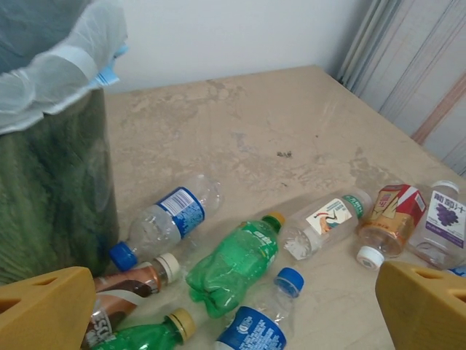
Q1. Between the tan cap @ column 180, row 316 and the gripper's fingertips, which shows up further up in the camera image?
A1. the gripper's fingertips

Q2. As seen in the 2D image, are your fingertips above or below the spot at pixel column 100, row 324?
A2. above

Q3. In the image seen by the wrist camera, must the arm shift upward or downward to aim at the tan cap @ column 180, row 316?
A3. down

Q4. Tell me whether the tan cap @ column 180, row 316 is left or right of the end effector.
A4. left

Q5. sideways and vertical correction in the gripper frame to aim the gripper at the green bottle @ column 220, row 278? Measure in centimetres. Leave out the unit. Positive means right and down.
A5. [-1.1, 15.0]

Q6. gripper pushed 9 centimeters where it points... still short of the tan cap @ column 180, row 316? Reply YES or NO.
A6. YES

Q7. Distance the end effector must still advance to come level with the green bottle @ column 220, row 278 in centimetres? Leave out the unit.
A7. 14.2

